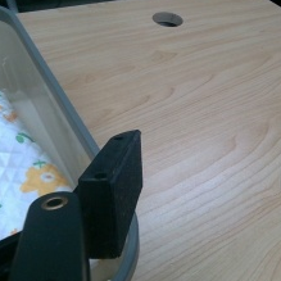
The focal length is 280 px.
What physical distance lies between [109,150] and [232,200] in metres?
0.181

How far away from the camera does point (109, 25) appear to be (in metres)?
0.421

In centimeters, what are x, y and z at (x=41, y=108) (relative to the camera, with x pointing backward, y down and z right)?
(-25.9, -2.8, -8.4)

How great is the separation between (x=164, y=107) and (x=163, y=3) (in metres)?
0.263

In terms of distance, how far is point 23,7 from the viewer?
173.2cm

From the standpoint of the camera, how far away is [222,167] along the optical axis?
261mm

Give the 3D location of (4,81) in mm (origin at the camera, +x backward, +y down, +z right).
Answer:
(-303, -60, -134)

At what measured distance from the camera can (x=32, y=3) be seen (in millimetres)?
1769

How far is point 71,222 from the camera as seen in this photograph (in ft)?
0.210

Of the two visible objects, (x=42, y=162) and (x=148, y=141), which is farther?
(x=148, y=141)

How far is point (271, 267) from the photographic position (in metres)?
0.202

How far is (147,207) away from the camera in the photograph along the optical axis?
0.768 ft

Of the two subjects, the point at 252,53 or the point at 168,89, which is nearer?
the point at 168,89

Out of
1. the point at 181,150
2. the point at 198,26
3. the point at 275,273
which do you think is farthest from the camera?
the point at 198,26

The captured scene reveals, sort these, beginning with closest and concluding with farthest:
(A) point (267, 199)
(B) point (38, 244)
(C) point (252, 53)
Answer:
(B) point (38, 244) → (A) point (267, 199) → (C) point (252, 53)

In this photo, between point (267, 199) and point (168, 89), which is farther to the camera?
point (168, 89)

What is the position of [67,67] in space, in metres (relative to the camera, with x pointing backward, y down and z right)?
(-0.350, -0.088, -0.086)

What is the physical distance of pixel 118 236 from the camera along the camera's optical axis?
78 millimetres

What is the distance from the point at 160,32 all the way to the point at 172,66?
86 millimetres

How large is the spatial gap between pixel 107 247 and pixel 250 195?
19.8cm

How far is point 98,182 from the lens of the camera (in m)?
0.073

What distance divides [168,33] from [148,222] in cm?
29.7

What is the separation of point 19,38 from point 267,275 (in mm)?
268
